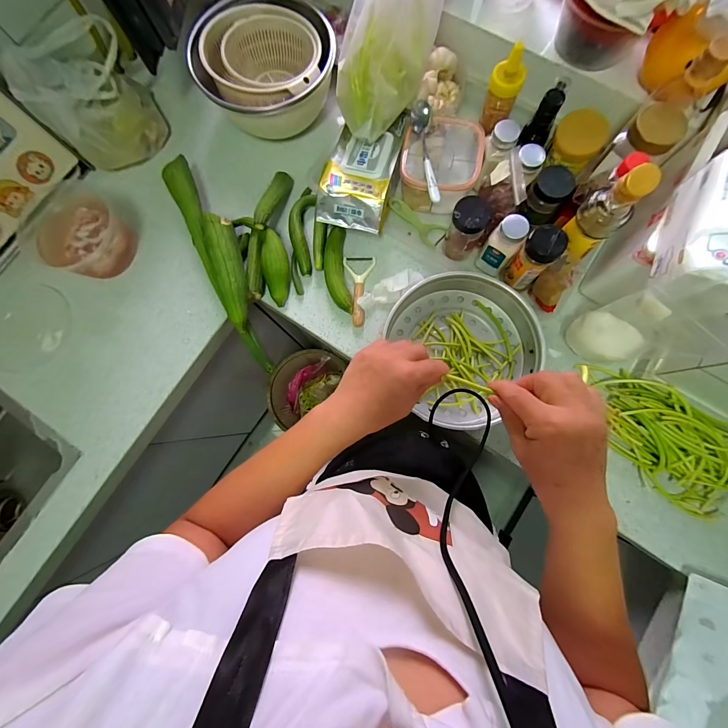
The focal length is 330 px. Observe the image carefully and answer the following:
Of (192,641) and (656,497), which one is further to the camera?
(656,497)

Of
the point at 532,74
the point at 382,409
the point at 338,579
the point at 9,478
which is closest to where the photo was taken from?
the point at 338,579

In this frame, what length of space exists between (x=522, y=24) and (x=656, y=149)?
0.376 metres

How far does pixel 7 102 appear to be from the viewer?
533mm

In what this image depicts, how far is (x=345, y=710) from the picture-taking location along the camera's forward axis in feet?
0.508

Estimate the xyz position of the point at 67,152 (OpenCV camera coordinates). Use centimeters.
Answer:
(-56.7, -40.5, 63.7)

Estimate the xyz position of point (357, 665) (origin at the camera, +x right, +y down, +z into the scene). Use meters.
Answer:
(-0.004, 0.154, 0.170)

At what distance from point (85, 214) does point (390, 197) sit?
1.842 feet

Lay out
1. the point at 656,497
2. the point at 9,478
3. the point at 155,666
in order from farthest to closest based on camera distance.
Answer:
the point at 9,478
the point at 656,497
the point at 155,666

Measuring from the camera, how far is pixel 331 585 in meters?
0.221

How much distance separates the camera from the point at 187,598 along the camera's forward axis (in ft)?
0.669

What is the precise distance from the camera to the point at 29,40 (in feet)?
2.078

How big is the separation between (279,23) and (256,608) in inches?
34.01

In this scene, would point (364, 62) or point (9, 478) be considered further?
point (9, 478)

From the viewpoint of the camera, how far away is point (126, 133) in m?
0.647

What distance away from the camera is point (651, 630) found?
542 mm

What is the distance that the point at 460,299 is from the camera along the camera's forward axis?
2.020 feet

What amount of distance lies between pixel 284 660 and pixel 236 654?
0.99 inches

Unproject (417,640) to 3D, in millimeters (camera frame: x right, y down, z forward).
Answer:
(32, 166, 199)

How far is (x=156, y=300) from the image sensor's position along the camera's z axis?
65.5cm

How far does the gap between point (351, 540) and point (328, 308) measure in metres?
0.467

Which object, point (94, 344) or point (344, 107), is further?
point (94, 344)

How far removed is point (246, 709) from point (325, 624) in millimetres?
55
